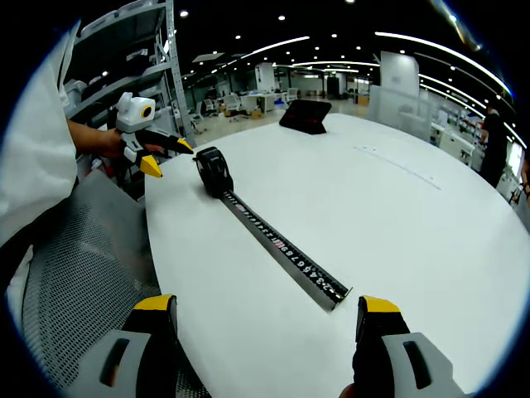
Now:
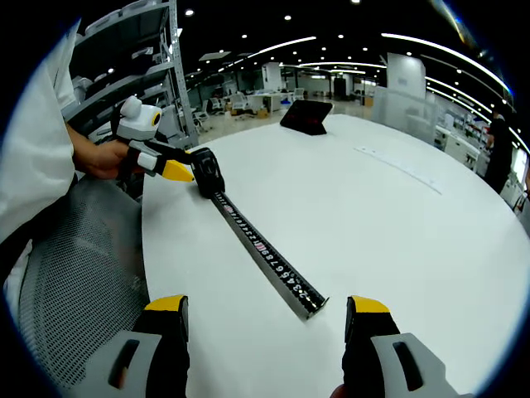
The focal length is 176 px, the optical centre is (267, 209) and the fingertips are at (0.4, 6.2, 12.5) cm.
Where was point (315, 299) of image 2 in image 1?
[338, 291]
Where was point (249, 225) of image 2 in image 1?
[264, 223]
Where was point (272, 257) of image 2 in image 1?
[291, 253]
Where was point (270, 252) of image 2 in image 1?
[289, 248]
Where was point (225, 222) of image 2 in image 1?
[237, 221]
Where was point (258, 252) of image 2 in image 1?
[278, 249]
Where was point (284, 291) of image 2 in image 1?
[307, 284]
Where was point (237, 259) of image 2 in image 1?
[249, 256]
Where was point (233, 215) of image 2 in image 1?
[245, 213]
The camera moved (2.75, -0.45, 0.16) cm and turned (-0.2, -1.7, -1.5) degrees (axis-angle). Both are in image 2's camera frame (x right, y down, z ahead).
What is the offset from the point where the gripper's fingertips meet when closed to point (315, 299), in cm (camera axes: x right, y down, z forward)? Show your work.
In image 1: (338, 291)
Lens distortion: too large to triangulate
Depth: about 14.9 cm
Right of the camera: about 4.6 cm
Down from the camera: about 8.7 cm
Offset = (right, down, depth) - fingertips = (4.6, 8.7, 14.9) - (0.4, 6.2, 12.5) = (4.2, 2.5, 2.4) cm
Would the fingertips close on that exact spot? no
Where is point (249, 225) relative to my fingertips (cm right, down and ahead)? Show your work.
In image 1: (264, 223)
Lens distortion: small
With the camera's turn undone = (264, 223) rotated by (0.2, 1.7, 1.5) degrees = (269, 222)
Disparity in x = 269 - 249 = 20 px
Pixels from centre = 269 - 267 = 2 px
Depth = (focal length * move right - pixels from centre * move ahead) / disparity = (176 * 2.75 - 2 * 0.16) / 20 = (484 - 0.32) / 20 = 483.68 / 20 = 24.2 cm
Right of the camera = (x - centre x) * depth / focal length = (249 - 267) * 24.2 / 176 = -2.5 cm
Down from the camera = (y - centre y) * depth / focal length = (225 - 209) * 24.2 / 176 = 2.2 cm
Offset = (right, down, depth) - fingertips = (-2.5, 2.2, 24.2) - (0.4, 6.2, 12.5) = (-2.9, -4.0, 11.7) cm
Would the fingertips close on that exact spot? no
